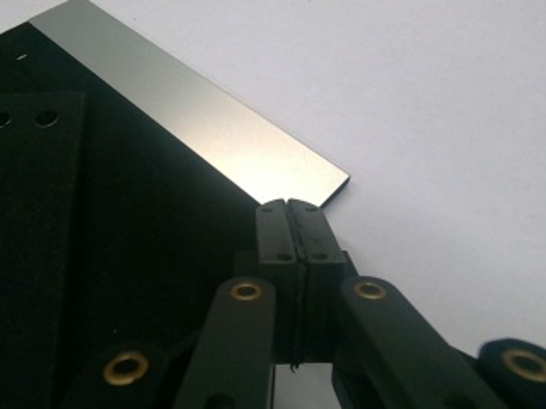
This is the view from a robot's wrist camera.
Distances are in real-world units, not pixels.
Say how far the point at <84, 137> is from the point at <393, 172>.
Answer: The distance is about 10.4 centimeters.
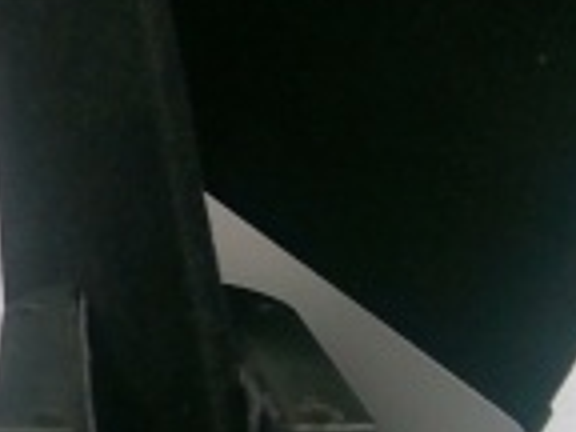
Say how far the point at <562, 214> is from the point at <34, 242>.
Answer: The distance is about 6.3 centimeters.
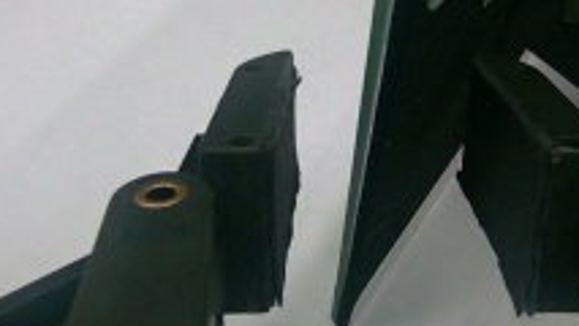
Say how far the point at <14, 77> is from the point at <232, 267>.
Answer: The distance is about 22.6 centimeters.
